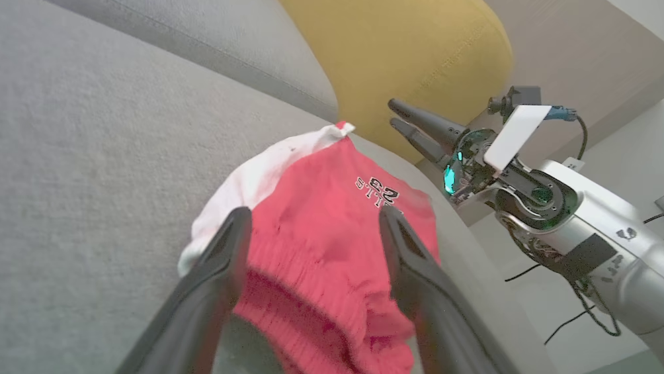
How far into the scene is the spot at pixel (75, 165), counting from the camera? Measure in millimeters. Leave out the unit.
141
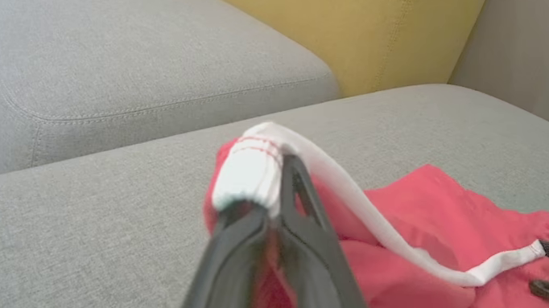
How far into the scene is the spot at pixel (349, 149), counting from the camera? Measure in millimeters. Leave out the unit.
404
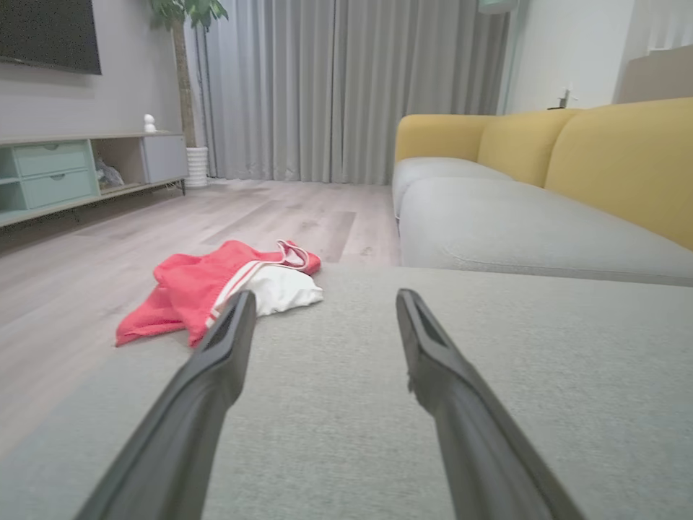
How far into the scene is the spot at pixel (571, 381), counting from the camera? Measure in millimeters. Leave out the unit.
272
